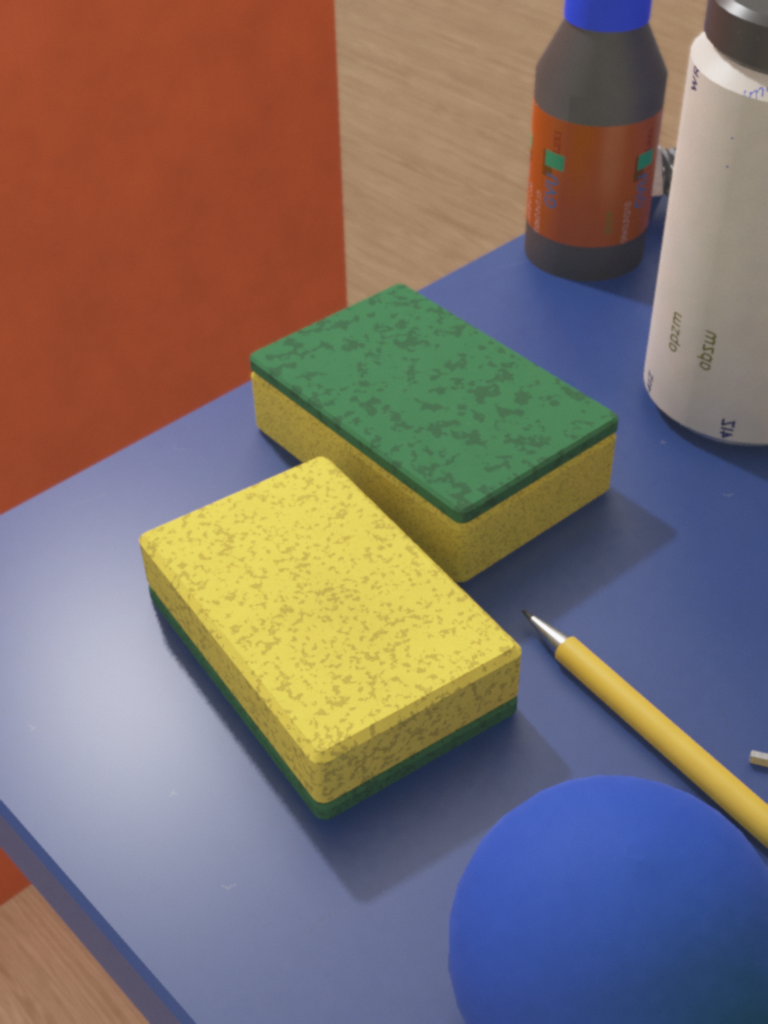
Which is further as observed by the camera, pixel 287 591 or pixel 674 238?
pixel 674 238

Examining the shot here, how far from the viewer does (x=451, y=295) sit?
49.0 centimetres

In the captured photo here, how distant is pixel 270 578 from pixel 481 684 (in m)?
0.064

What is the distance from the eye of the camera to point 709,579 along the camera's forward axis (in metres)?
0.375

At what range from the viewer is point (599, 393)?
443 mm

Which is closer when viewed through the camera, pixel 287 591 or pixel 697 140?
pixel 287 591

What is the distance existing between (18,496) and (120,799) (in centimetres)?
59.5

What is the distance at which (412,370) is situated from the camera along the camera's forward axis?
0.403m

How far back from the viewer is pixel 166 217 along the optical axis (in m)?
0.853

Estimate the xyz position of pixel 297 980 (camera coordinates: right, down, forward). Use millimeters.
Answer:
(-19, 104, 285)

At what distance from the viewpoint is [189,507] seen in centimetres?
40.3

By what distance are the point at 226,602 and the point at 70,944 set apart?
32.57 inches

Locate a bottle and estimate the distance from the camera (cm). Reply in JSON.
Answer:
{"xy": [594, 141], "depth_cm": 45.7}

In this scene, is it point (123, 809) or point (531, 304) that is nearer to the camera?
point (123, 809)

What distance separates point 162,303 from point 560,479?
564mm

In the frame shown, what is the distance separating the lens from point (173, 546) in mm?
352

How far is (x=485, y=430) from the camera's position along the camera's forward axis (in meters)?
0.380

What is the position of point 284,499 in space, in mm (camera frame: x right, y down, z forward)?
(-28, -4, 366)
